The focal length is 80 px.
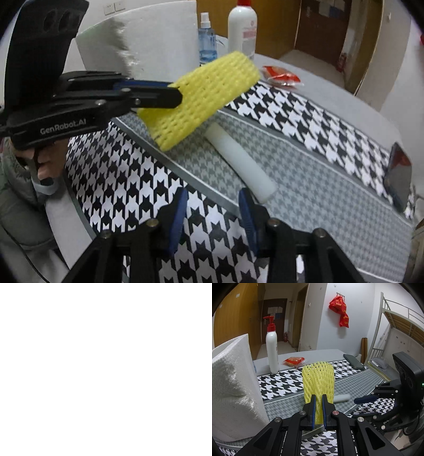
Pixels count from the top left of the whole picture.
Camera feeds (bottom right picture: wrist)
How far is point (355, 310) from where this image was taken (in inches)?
46.07

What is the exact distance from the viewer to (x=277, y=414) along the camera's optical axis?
0.501 ft

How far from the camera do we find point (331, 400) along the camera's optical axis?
13.5 cm

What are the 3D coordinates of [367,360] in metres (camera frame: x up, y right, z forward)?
(0.258, 0.850, 1.217)

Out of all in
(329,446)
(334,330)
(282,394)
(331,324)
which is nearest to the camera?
(329,446)

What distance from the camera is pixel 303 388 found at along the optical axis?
0.755 feet

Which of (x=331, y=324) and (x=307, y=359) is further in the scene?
(x=331, y=324)

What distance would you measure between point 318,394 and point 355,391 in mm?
178

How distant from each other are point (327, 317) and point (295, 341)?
5.643ft

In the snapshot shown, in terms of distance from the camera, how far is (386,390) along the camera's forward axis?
0.139m

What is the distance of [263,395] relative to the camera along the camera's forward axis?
18.5 cm

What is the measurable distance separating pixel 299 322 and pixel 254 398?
8.841 feet

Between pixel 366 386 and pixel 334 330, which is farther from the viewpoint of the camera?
pixel 334 330

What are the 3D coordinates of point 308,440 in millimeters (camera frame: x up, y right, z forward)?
(-125, -19, 121)

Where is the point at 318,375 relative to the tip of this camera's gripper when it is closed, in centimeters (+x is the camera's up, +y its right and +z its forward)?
(3.4, 0.1, 1.1)

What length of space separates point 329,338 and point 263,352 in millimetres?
2092

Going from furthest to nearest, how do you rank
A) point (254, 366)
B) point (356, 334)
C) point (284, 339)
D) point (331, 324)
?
point (284, 339)
point (356, 334)
point (331, 324)
point (254, 366)

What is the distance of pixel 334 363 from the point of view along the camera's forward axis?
39.0 cm

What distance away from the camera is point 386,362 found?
4.355 ft

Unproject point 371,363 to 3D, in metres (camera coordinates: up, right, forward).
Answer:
(0.205, 0.918, 1.202)

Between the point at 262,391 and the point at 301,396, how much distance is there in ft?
0.389

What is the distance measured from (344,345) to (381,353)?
0.970m

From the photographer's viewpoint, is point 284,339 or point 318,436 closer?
point 318,436

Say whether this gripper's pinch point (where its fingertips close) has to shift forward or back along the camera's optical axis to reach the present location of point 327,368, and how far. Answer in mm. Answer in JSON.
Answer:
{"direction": "forward", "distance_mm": 23}

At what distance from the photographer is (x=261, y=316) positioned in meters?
1.962

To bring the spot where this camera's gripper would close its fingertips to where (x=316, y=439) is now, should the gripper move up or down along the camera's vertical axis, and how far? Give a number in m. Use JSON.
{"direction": "down", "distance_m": 0.090}

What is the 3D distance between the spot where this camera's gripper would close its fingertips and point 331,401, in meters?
0.025
